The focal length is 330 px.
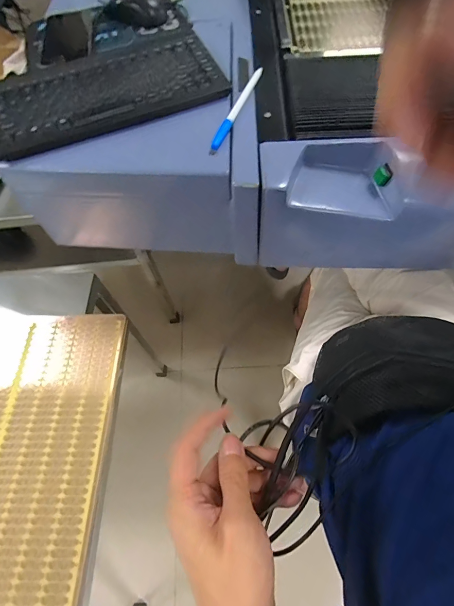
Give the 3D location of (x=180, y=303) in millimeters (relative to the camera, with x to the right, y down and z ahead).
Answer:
(-176, 3, 1249)

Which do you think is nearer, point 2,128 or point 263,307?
point 2,128

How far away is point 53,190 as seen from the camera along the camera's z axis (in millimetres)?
417

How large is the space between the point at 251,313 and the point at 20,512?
901 millimetres

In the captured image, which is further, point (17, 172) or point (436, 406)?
point (17, 172)

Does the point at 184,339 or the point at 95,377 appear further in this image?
the point at 184,339

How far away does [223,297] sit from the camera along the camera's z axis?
1.24m

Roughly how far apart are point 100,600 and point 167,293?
2.964 feet

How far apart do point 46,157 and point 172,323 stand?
88.4 centimetres

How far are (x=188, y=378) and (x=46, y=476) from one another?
2.484ft

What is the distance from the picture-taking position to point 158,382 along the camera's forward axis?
1.19 meters

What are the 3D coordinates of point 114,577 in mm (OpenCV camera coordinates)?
(-331, 807, 991)

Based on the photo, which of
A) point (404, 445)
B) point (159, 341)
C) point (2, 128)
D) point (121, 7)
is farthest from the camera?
point (159, 341)

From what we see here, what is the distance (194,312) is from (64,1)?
2.947ft

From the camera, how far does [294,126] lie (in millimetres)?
398

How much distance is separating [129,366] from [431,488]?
3.311 ft

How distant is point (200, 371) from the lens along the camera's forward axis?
124.6cm

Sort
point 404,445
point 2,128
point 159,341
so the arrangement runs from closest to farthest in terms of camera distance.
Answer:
1. point 404,445
2. point 2,128
3. point 159,341

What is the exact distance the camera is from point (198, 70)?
41.4 centimetres

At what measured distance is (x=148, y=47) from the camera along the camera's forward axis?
1.476 feet

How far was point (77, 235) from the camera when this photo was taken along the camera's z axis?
19.09 inches

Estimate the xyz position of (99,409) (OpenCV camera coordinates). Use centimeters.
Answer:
(-20.1, 16.8, 52.6)

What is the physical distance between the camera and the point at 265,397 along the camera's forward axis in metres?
1.28
